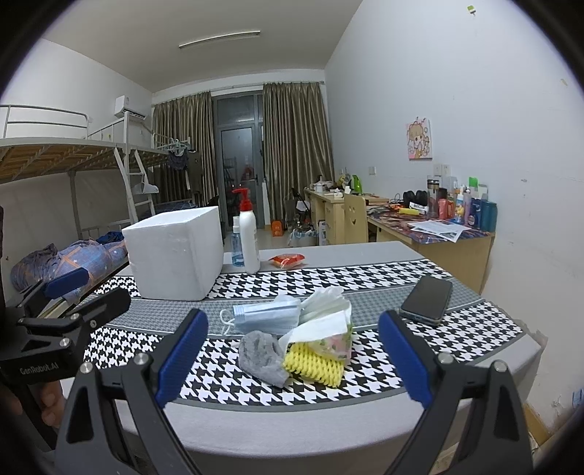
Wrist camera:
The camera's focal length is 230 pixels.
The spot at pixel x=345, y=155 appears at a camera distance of 10.0 ft.
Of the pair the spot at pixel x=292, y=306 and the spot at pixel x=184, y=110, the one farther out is the spot at pixel x=184, y=110.
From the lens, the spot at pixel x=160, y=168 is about 11.6 ft away.
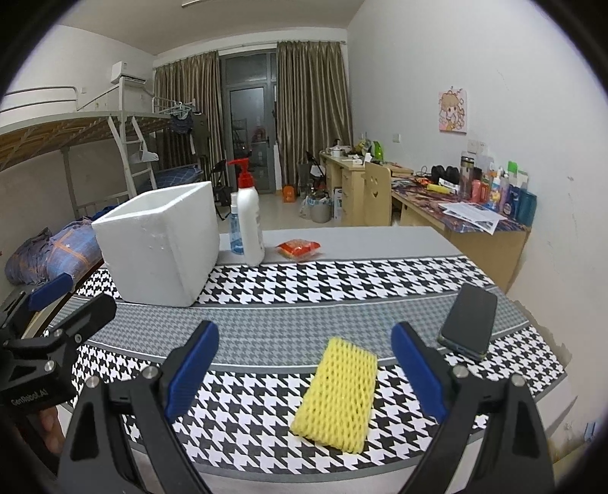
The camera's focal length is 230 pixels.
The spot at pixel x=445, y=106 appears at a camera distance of 3.6 ft.
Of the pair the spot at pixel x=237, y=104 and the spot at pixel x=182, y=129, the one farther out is the spot at pixel x=237, y=104.
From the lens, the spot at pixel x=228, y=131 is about 11.0 ft away.
